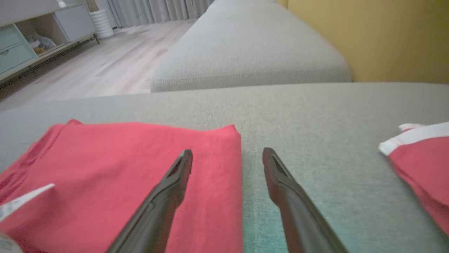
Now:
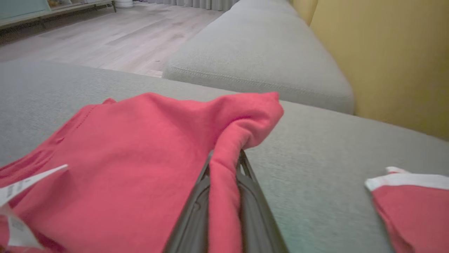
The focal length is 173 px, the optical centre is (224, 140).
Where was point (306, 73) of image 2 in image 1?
[292, 52]
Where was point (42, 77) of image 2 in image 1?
[32, 119]
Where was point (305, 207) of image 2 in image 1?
[316, 190]
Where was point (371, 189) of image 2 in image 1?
[386, 153]
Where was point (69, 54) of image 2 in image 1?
[63, 94]
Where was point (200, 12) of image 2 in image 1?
[179, 23]
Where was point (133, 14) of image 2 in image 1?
[115, 41]
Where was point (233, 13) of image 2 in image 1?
[208, 15]
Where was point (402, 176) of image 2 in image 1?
[418, 131]
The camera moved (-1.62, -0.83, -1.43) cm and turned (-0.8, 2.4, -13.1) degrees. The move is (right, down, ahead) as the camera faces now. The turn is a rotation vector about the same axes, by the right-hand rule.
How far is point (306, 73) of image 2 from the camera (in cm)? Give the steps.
Same point in image 1: (292, 52)
Lens distortion: small
With the camera's turn undone = (292, 52) rotated by (0.8, -2.4, 13.1) degrees = (302, 67)
Parallax in y = 67 − 73 = -6 px, too small to triangulate
Depth ≈ 46.7 cm
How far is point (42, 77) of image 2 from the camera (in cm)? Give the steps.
Same point in image 1: (32, 119)
Lens distortion: too large to triangulate
Depth ≈ 29.9 cm
